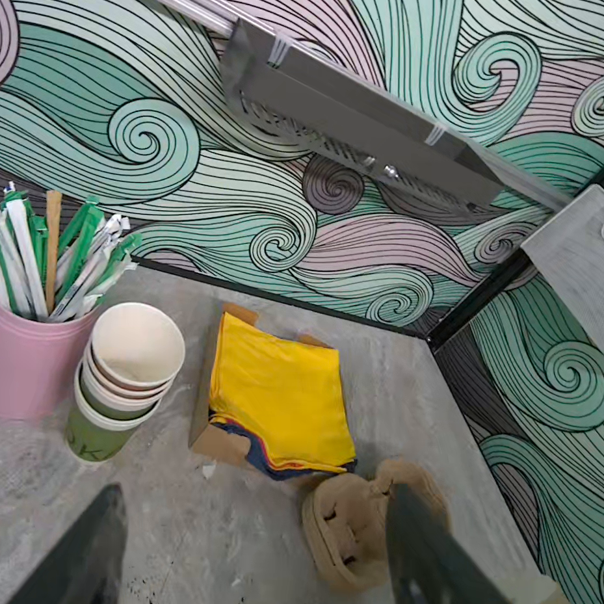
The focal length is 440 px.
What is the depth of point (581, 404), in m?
0.769
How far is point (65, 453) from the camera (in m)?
0.475
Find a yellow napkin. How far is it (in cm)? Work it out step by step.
Position in the image: (275, 389)
Opposite edges: (212, 375), (346, 420)
Size in the image = sqrt((346 - 212)**2 + (420 - 375)**2) = 141 px
Real size ~ 20.8 cm
Depth = focal length * real size / size in the image = 440 * 20.8 / 141 = 64.9 cm
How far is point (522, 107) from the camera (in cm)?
69.4
